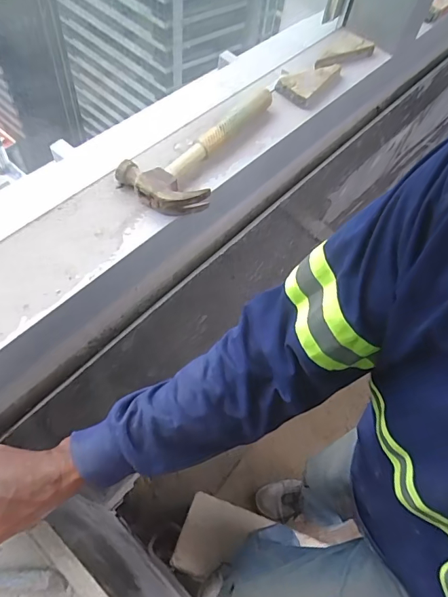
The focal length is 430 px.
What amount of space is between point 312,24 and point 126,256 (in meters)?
0.692

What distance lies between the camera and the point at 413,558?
0.465 meters

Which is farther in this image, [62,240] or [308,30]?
[308,30]

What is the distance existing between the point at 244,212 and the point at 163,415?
1.250ft

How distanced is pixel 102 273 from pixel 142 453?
0.212 meters

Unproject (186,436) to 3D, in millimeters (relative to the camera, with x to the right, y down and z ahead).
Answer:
(-37, 136, 427)

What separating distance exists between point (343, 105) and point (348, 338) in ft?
1.782

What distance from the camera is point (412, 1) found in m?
0.708

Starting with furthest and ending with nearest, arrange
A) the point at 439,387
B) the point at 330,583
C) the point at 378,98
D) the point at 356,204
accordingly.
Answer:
the point at 356,204 → the point at 378,98 → the point at 330,583 → the point at 439,387

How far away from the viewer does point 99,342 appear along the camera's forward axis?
23.96 inches

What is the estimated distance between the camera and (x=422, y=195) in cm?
27.6

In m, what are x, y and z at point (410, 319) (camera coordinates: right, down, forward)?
(0.130, 0.015, 0.304)

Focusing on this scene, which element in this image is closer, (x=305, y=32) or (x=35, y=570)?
(x=35, y=570)

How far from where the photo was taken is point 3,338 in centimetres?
45.7

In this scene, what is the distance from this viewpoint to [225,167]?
605 mm

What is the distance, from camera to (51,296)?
1.600 feet

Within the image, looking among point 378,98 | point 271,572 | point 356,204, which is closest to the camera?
point 271,572

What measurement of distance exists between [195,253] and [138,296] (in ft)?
0.369

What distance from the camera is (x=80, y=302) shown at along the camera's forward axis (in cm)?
51.5

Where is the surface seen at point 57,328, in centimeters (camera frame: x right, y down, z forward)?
(-19.8, 3.5, 51.6)

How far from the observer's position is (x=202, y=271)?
2.013 ft

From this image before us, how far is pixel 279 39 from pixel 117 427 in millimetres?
801

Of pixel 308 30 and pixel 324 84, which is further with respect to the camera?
pixel 308 30
